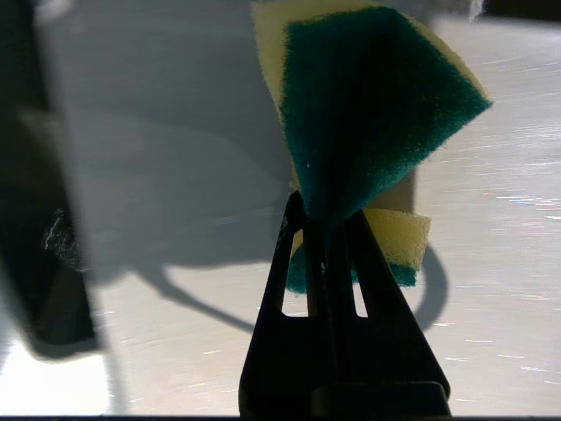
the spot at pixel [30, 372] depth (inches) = 9
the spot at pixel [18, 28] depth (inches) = 6
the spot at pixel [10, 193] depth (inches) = 7
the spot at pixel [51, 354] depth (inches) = 9
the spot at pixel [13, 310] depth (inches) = 8
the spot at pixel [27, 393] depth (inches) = 9
